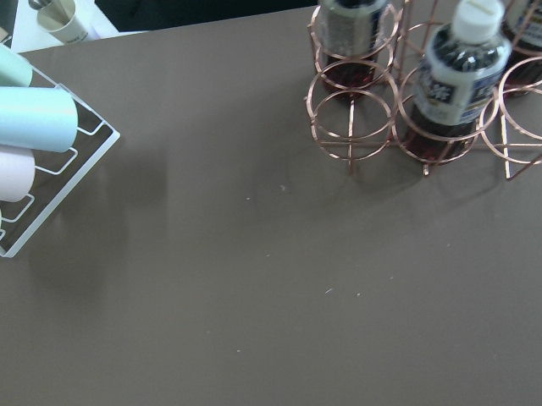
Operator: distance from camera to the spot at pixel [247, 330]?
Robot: 45.9 cm or so.
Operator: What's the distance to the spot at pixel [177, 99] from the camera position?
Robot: Roughly 54.8 cm.
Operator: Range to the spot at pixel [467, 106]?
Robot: Close to 33.6 cm.
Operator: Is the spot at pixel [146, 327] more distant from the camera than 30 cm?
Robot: yes
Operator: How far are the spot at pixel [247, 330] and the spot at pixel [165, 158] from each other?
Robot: 24.8 cm or so.
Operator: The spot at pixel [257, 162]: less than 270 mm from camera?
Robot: no
